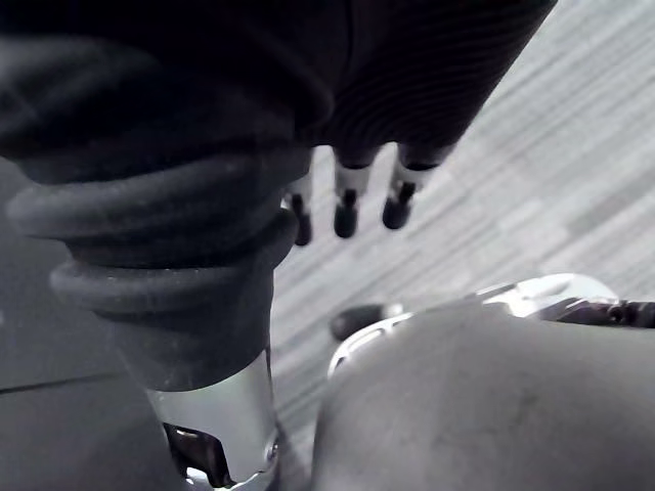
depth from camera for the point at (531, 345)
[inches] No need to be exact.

4

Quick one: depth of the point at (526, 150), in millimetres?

560

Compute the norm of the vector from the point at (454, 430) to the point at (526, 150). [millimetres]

611

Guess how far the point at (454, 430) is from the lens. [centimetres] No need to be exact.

11

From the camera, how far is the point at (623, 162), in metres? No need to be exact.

0.52

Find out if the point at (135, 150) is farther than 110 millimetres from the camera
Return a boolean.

False

